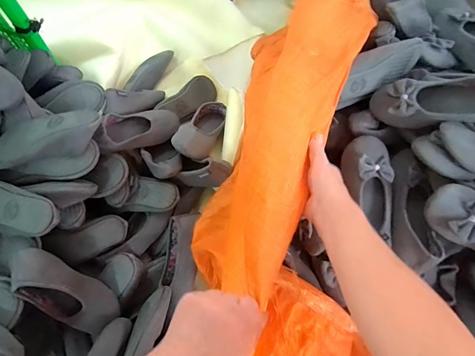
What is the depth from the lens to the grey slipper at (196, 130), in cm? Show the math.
Opposite edges: (221, 103), (184, 155)
True size across the view ≈ 16.4 cm
Size in pixels = √((221 − 184)² + (155 − 103)²) = 64 px
Focal length ≈ 310 px
Depth = focal length × true size / size in pixels = 310 × 16.4 / 64 = 79.4 cm
